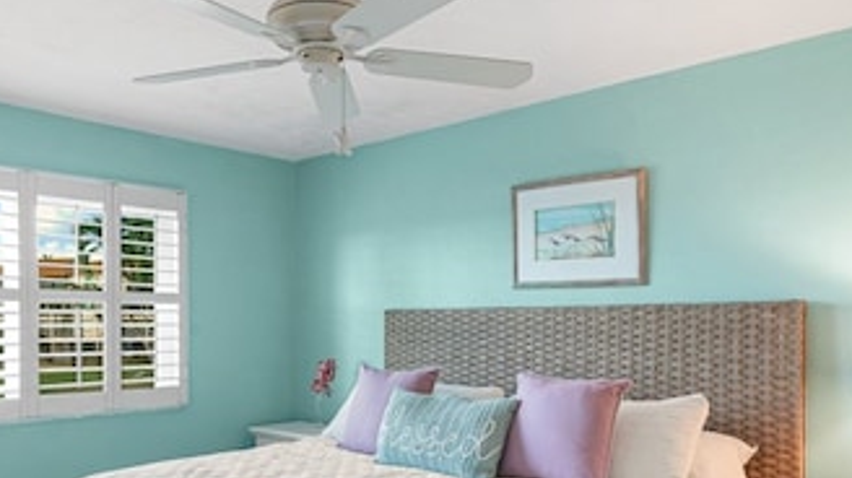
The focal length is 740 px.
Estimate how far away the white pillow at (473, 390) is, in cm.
359.6
